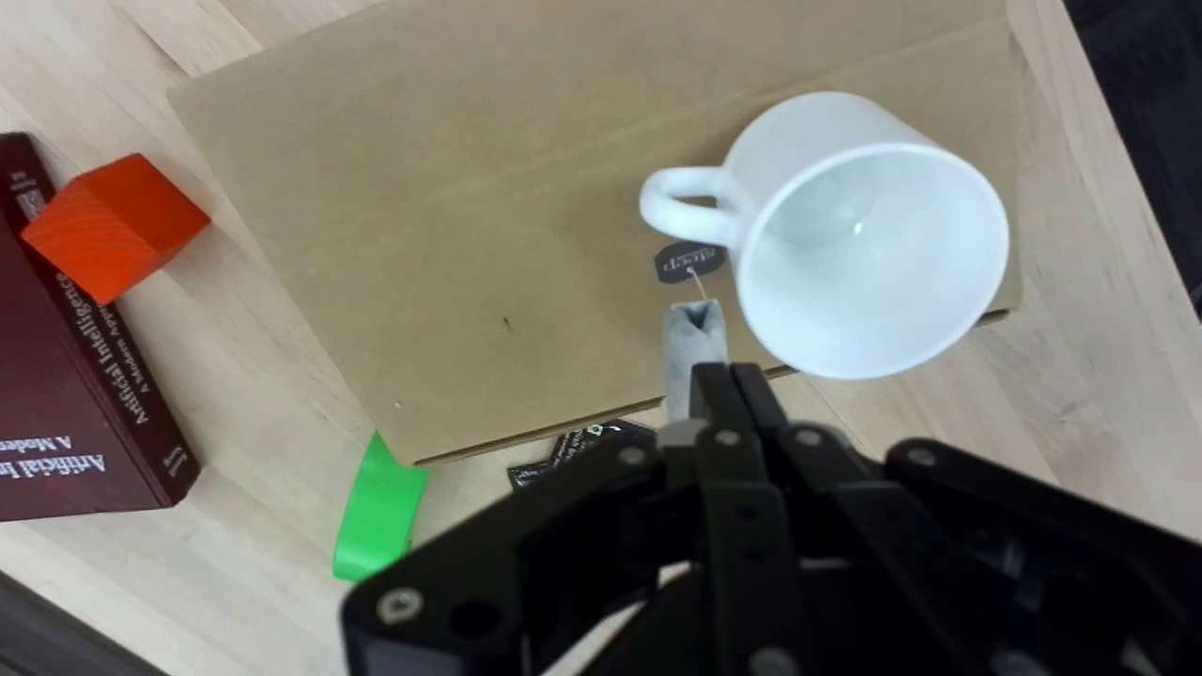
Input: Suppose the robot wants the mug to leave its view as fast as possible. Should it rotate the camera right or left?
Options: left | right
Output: left
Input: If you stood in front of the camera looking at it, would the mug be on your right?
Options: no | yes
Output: no
